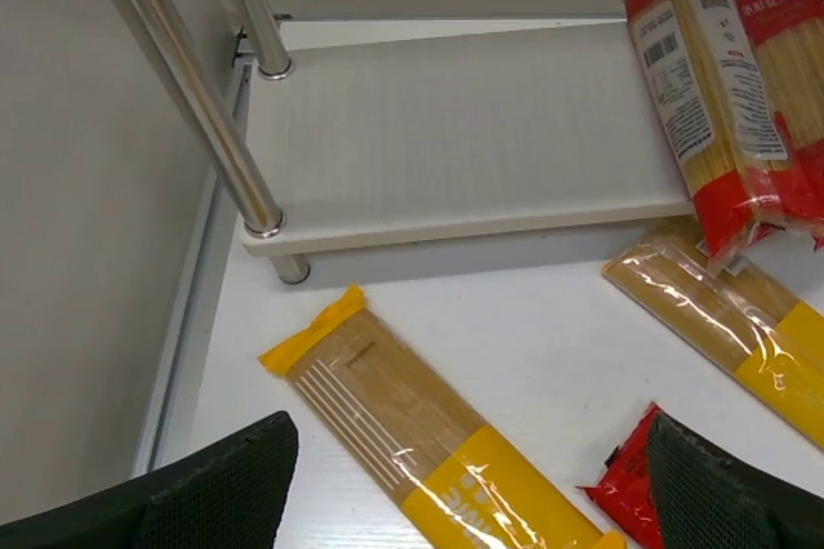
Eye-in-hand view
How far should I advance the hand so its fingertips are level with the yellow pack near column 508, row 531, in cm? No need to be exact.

Roughly 7 centimeters.

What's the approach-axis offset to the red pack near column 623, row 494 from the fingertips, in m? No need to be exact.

0.10 meters ahead.

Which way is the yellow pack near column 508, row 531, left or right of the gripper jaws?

Right for the yellow pack near column 508, row 531.

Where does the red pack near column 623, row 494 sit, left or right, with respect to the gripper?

Confirmed: right.

